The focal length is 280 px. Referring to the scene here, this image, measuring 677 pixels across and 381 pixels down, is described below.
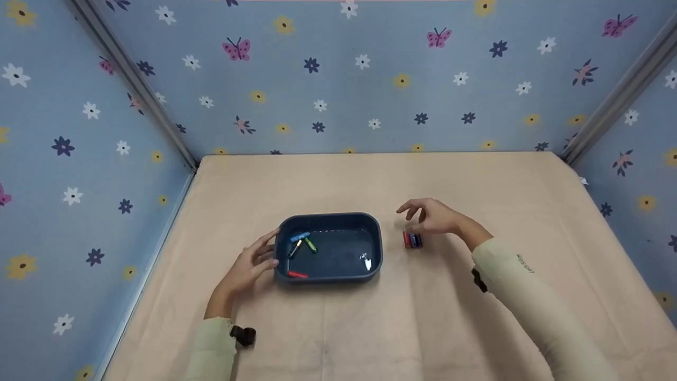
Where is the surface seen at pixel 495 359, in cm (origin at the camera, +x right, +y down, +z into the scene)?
(29.0, 32.1, 54.2)

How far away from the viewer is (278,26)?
61.7 cm

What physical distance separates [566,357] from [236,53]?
2.683 ft

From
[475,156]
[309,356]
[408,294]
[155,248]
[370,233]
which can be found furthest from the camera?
[475,156]

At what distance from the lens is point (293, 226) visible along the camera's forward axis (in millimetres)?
722

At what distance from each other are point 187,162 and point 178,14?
1.451 ft

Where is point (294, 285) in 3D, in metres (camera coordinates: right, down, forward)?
(-0.121, 0.211, 0.644)

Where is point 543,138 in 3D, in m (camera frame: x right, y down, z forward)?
(0.590, -0.167, 0.836)

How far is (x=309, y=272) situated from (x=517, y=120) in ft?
2.318

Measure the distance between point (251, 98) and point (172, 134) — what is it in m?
0.270

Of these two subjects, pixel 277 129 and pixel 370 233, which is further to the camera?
pixel 277 129

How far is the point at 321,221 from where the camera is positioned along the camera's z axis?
0.723 metres

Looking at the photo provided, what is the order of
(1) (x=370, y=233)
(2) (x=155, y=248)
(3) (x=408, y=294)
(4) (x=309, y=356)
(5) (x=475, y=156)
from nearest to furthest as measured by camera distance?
(4) (x=309, y=356) → (3) (x=408, y=294) → (1) (x=370, y=233) → (2) (x=155, y=248) → (5) (x=475, y=156)

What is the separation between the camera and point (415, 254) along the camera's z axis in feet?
2.226

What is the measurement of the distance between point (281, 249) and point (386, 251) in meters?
0.262

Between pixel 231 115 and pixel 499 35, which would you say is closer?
pixel 499 35

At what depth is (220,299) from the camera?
54.3cm

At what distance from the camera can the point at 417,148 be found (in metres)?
0.872

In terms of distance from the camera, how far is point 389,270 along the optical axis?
656mm

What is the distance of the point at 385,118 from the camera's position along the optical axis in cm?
79.5

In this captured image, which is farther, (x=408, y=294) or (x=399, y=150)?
(x=399, y=150)

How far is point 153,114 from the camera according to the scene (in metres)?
0.755

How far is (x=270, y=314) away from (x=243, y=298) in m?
0.078
